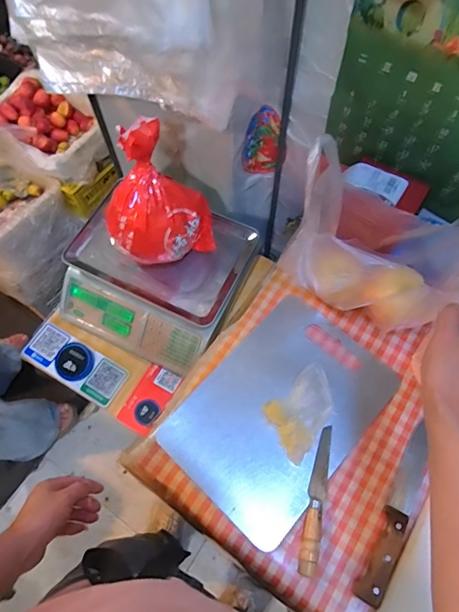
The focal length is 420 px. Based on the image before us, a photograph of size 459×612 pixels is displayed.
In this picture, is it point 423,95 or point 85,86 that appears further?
point 85,86

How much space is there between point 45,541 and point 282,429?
33.4 cm

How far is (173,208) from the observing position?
720mm

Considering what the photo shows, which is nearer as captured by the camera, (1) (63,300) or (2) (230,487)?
(2) (230,487)

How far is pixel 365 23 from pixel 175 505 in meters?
0.741

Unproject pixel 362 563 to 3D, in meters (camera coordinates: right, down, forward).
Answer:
(0.180, 0.350, 0.574)

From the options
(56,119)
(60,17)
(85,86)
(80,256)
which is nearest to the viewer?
(60,17)

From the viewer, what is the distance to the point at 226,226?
863 millimetres

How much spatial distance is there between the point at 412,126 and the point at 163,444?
62.7cm

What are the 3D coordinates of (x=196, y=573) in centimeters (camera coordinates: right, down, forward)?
(-9.8, 80.3, 126.9)

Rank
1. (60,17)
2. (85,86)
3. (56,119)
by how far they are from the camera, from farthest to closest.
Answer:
(56,119), (85,86), (60,17)

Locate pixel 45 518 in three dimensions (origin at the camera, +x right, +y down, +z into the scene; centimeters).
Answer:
(-21.2, 24.5, 48.9)

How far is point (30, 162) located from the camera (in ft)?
4.177

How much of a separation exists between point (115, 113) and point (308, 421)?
2.272 ft

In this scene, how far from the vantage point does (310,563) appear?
0.562m

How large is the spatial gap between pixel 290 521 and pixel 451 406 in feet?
1.048

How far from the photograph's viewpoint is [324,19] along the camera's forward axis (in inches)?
24.67

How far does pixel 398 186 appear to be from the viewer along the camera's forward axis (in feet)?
2.295

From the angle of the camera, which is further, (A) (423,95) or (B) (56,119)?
(B) (56,119)

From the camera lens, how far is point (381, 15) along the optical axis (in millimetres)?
578

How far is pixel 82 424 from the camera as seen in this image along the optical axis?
1.487m

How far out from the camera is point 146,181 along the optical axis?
69.1 centimetres

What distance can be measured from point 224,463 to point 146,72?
22.92 inches
